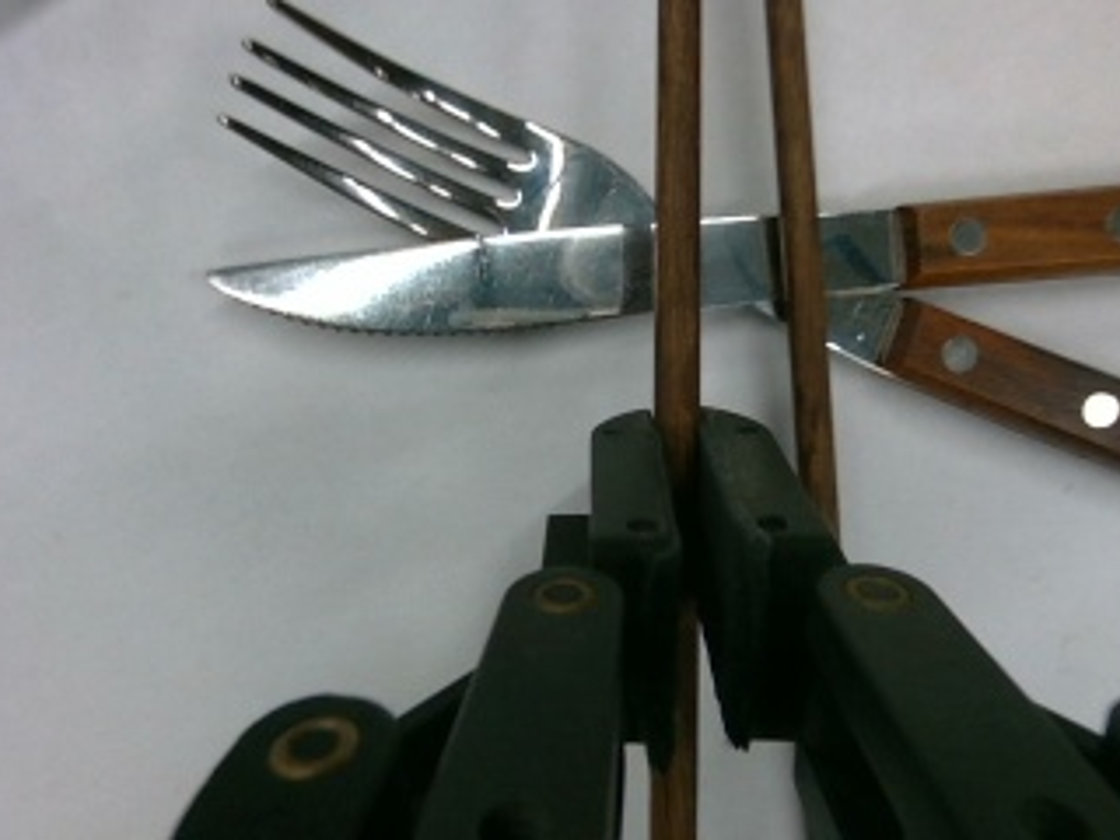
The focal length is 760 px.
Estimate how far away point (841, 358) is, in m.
0.132
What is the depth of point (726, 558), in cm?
8.1
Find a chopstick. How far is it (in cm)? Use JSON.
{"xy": [677, 166], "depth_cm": 9.6}
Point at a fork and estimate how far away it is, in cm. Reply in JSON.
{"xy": [565, 187], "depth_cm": 12.5}
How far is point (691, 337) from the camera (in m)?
0.097
